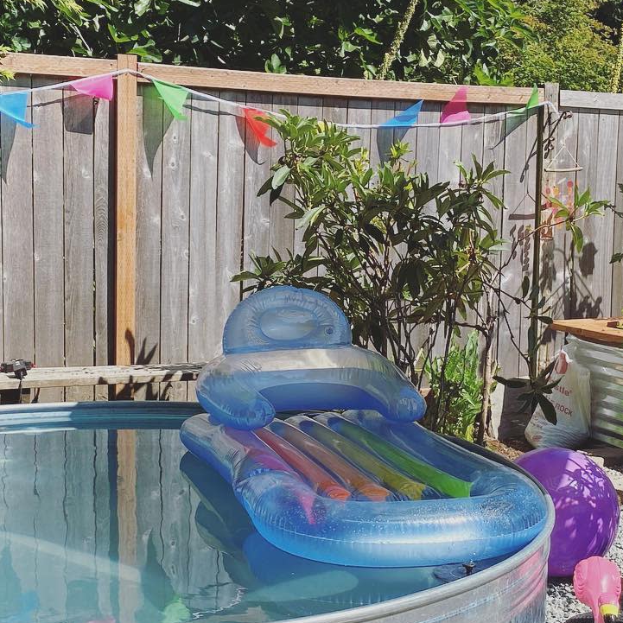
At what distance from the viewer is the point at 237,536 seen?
3.46m

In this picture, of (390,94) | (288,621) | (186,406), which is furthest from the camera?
(390,94)

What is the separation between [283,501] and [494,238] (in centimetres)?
213

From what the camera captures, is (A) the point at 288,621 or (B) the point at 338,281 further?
(B) the point at 338,281

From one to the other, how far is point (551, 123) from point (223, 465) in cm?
347

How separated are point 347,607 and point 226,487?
3.73 ft

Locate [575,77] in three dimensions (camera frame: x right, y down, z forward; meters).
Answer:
(2.57, -2.30, 11.39)

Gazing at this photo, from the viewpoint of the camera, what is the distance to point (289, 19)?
705cm

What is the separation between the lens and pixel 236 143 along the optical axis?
5.61 m

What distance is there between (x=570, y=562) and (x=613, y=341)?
1981 mm

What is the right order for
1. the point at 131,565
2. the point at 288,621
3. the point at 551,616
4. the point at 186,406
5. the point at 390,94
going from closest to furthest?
the point at 288,621
the point at 131,565
the point at 551,616
the point at 186,406
the point at 390,94

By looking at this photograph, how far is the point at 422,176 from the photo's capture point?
196 inches

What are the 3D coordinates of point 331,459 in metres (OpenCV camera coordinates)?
(0.06, 0.50, 3.81)

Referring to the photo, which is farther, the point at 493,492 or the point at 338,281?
the point at 338,281

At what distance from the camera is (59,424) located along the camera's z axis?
472 centimetres

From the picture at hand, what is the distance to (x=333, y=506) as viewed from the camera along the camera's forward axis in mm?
3085

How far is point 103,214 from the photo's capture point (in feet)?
17.3

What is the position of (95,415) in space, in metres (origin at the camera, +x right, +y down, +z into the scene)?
(-0.92, 0.44, 4.76)

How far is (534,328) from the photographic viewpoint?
6.57 m

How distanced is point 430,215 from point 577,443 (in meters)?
1.44

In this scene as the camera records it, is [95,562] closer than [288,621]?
No

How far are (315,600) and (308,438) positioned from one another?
1.20m

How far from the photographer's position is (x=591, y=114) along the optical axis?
666 cm
